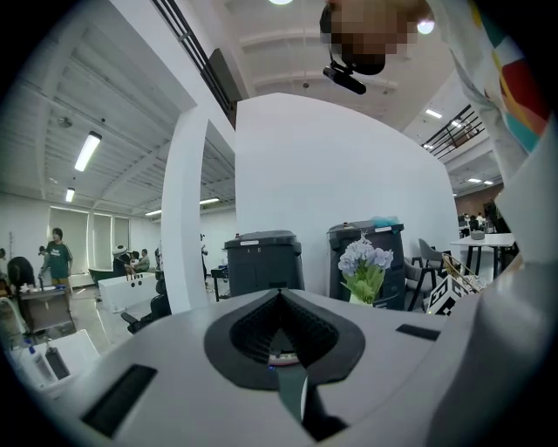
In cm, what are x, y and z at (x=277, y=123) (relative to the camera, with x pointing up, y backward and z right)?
(166.0, -182.3, -1.4)

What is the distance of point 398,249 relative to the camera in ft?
2.525

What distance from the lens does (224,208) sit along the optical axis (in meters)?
4.425

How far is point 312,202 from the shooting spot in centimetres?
170.1

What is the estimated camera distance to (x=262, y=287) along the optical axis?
861 mm

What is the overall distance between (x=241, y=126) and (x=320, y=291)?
286.4cm

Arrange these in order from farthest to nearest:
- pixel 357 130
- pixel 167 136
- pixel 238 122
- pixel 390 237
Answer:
pixel 238 122 > pixel 357 130 > pixel 167 136 > pixel 390 237

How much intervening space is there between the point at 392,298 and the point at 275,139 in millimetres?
2336

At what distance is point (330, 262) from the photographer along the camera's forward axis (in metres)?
1.133

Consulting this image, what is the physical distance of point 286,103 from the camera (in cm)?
183.8

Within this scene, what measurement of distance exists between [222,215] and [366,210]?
432.6 centimetres

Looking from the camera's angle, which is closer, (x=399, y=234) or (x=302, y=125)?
(x=399, y=234)

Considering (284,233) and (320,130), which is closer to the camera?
(284,233)

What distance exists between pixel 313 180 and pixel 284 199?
0.479 m

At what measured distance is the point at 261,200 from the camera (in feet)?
5.812

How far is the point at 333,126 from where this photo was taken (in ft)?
5.660

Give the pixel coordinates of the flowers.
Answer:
(367, 261)

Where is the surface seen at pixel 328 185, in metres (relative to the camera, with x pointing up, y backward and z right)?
(0.551, -1.691, 0.677)
